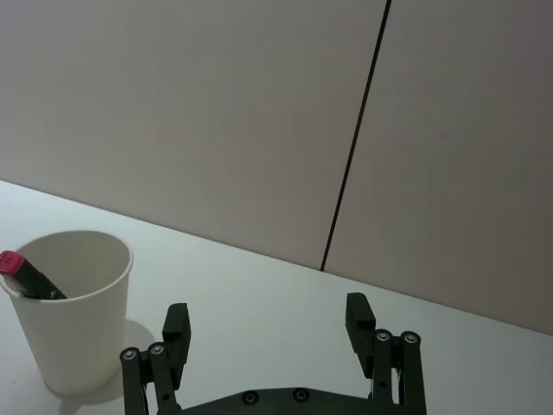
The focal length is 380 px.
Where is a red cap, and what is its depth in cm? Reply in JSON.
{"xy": [9, 261], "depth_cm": 27.3}
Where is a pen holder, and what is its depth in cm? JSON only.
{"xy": [70, 319], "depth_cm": 31.3}
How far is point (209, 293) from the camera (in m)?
0.51
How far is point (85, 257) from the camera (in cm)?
36.9
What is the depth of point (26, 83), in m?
0.58
